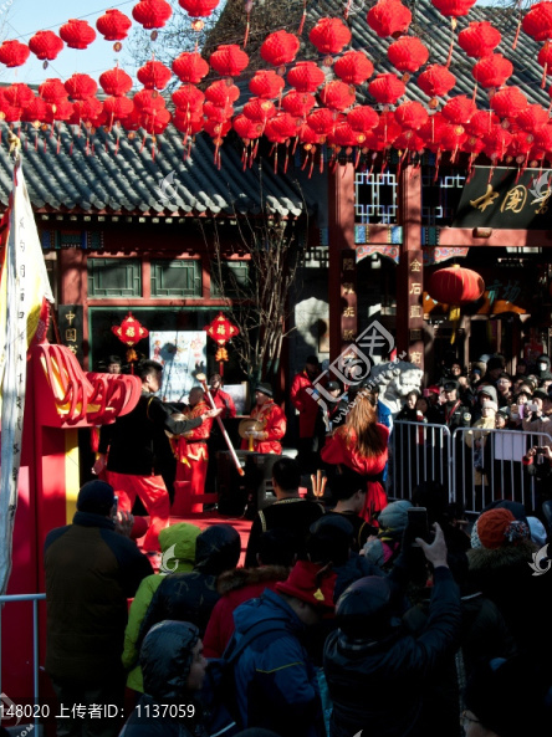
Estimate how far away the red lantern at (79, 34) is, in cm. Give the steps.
Endpoints: (58, 34), (96, 34)
True size ≈ 35.7 cm
Size in pixels = 96 - 58 = 38 px
Focal length ≈ 1080 px
Depth = focal length · true size / size in pixels = 1080 · 35.7 / 38 = 1014.6 cm
